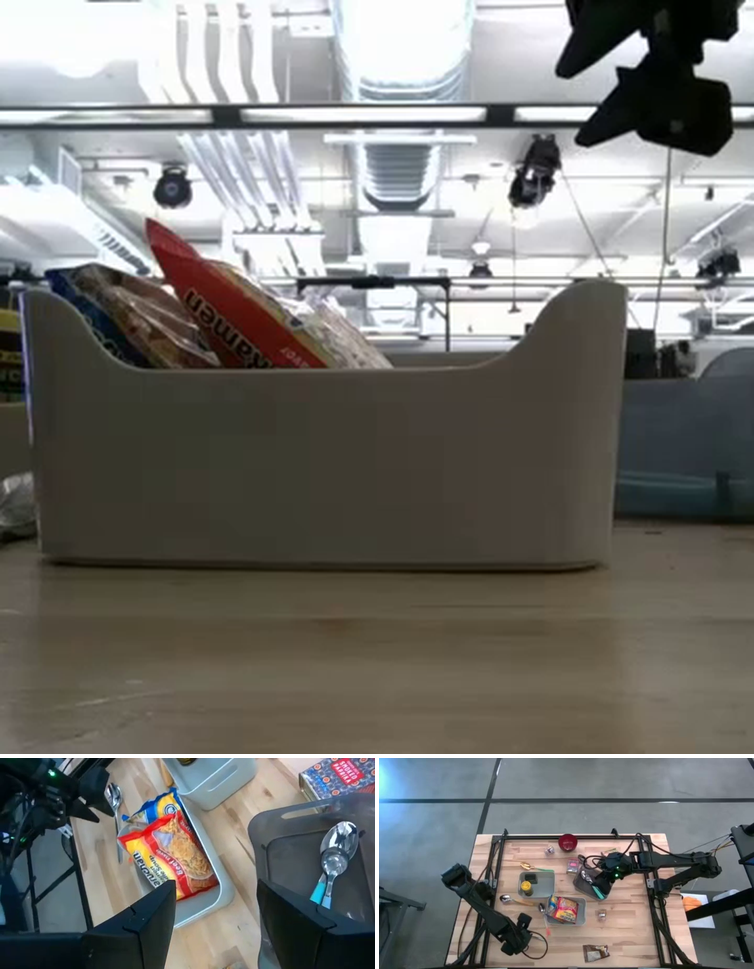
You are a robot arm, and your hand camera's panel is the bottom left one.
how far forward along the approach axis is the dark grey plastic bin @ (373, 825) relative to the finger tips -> 16.7 cm
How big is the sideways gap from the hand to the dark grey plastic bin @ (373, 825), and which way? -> right 21.3 cm
